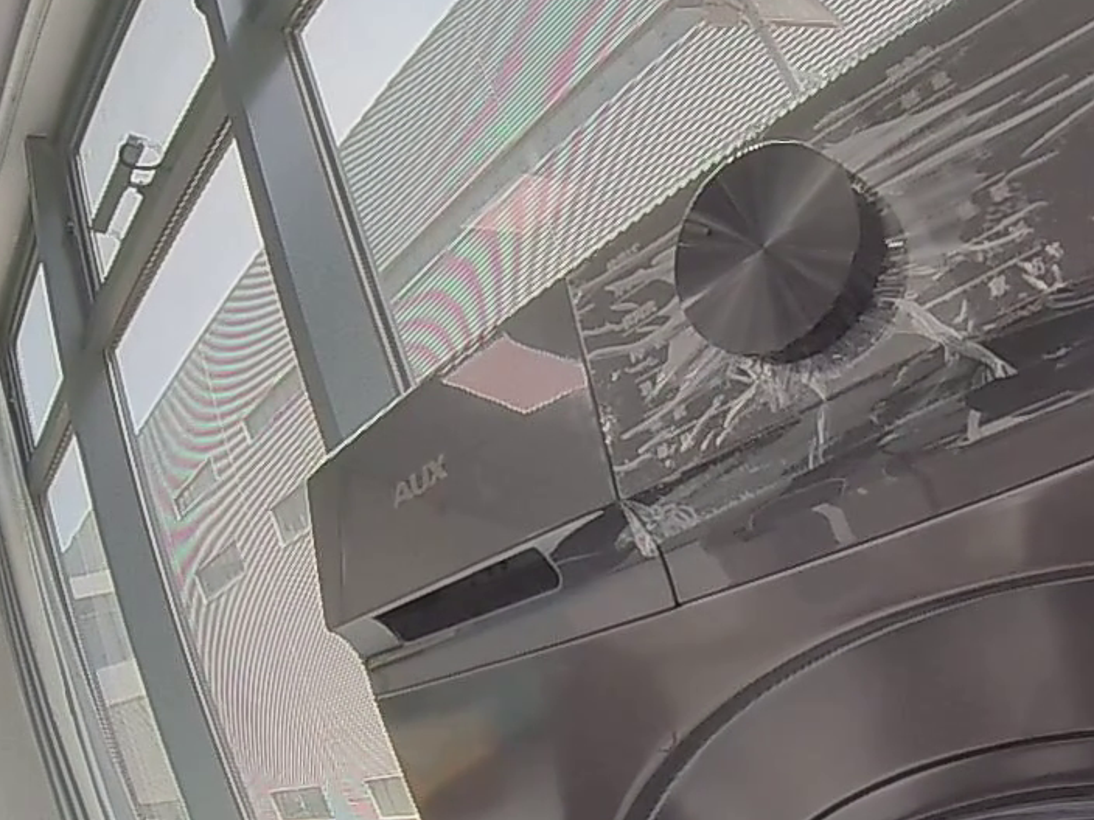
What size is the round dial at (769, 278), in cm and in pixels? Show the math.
Real size: about 5.8 cm
Edge pixels: (737, 353), (823, 153)
Size in the image = sqrt((823 - 737)^2 + (353 - 153)^2) = 218 px
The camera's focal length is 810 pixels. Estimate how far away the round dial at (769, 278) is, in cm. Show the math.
Distance from the camera = focal length * real size / size in the image = 810 * 5.8 / 218 = 21.6 cm
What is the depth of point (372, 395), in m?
1.337
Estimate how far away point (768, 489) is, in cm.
22.8
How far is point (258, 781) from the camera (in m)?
2.150
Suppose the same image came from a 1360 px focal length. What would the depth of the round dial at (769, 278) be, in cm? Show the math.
Distance from the camera = focal length * real size / size in the image = 1360 * 5.8 / 218 = 36.2 cm
